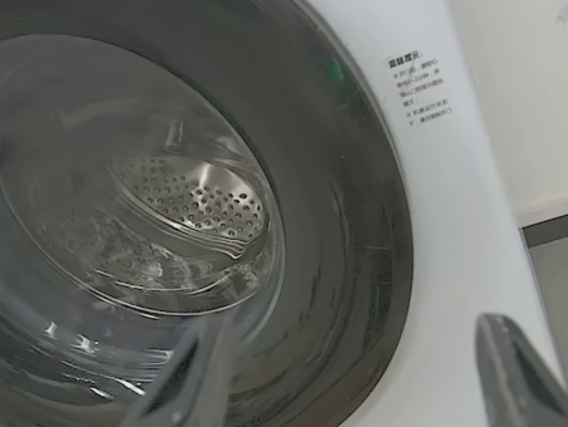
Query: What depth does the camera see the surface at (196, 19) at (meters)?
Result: 0.392
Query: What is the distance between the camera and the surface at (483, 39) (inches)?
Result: 37.0
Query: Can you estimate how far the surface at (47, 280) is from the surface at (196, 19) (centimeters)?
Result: 33.3
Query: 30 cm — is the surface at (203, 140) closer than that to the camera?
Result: No.
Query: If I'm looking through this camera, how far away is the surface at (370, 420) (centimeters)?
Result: 55.3
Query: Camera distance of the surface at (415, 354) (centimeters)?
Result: 50.9
